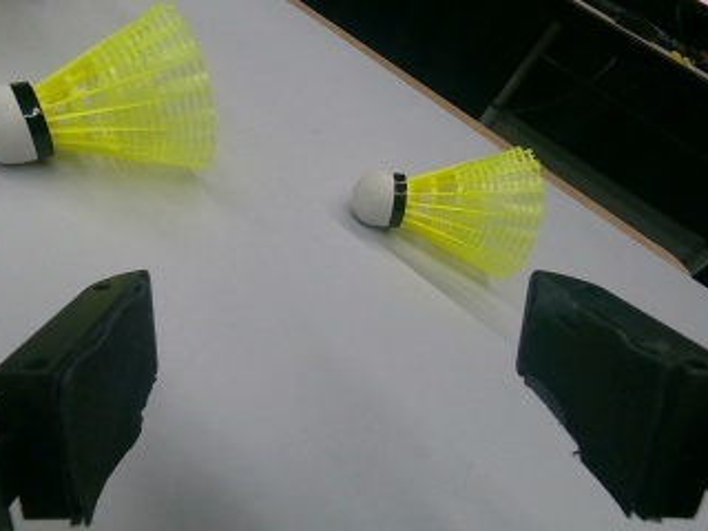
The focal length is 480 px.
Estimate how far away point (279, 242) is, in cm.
20.4
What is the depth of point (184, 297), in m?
0.164
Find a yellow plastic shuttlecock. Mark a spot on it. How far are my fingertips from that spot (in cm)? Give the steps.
Where the fingertips would meet: pixel (335, 293), depth ~ 11.2 cm
Yellow plastic shuttlecock: pixel (120, 105), depth ~ 17.4 cm
Ahead = object depth - fingertip depth = 17.4 - 11.2 = 6.2 cm
Right of the fingertips ~ -7.3 cm
Down from the fingertips ~ -6.5 cm
Straight-line distance = sqrt(ahead**2 + right**2 + down**2) = sqrt(6.2**2 + (-7.3)**2 + (-6.5)**2) = 11.6 cm
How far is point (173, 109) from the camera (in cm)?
17.7
